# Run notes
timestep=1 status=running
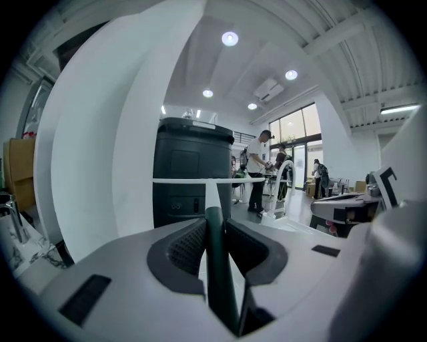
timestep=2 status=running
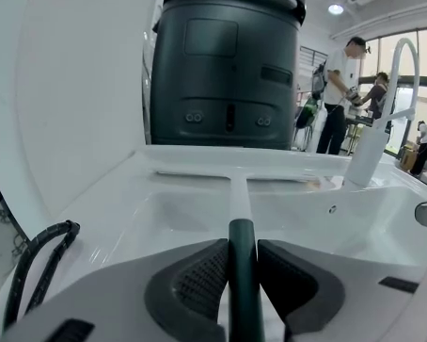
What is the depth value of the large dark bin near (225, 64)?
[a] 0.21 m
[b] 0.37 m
[b] 0.37 m
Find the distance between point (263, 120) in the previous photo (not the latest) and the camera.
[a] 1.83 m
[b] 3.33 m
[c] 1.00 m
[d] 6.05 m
[d] 6.05 m
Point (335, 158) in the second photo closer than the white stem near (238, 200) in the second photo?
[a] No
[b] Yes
[a] No
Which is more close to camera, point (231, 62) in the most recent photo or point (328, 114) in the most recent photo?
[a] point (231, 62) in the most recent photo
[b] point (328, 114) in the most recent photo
[a] point (231, 62) in the most recent photo
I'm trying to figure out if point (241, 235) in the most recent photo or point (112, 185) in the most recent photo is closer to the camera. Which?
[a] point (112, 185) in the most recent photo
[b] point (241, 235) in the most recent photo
[b] point (241, 235) in the most recent photo
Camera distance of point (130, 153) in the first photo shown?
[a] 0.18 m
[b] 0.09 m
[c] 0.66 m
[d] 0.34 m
[a] 0.18 m
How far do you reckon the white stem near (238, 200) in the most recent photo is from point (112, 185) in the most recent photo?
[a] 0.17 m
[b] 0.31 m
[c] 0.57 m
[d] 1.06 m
[a] 0.17 m
